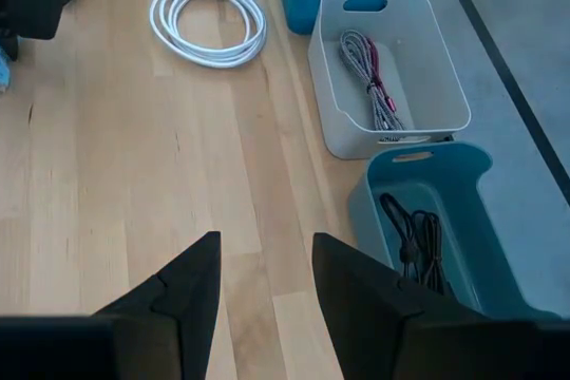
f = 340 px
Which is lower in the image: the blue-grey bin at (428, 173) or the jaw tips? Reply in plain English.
In the image, the jaw tips appear lower than the blue-grey bin at (428, 173).
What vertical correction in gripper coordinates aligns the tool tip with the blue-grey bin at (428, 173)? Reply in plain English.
Shift 6.5 centimetres down.
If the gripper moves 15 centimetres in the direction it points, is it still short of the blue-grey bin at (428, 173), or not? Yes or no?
Yes
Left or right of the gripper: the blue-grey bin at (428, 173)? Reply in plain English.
From what I can see, right.
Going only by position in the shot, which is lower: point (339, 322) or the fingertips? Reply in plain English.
In the shot, point (339, 322) appears lower than the fingertips.
